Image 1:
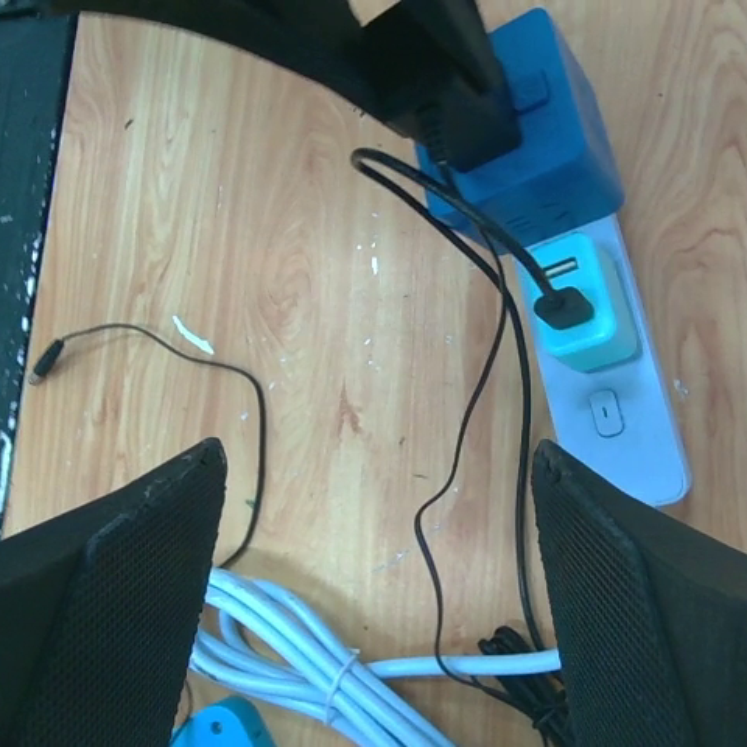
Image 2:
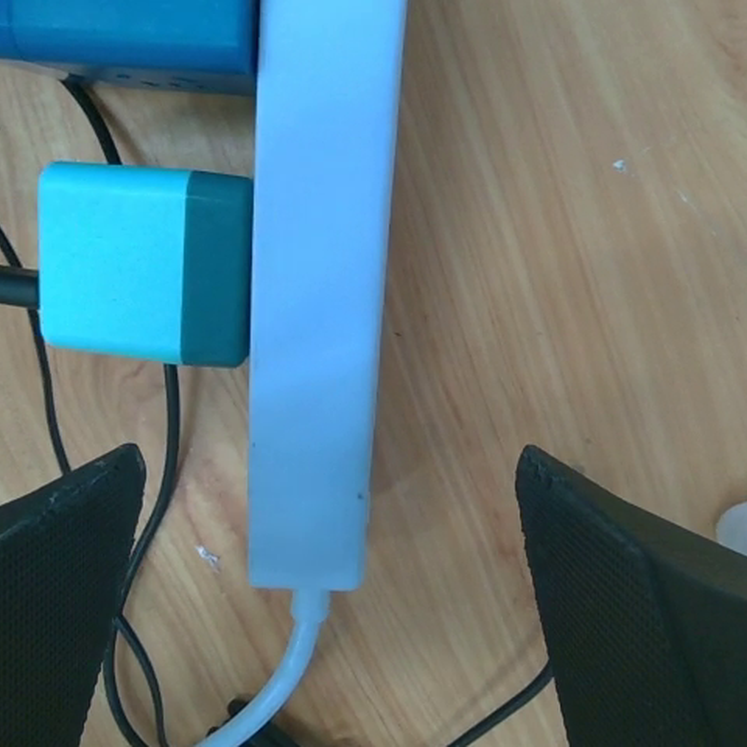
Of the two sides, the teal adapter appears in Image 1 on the right.
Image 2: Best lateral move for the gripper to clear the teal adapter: right.
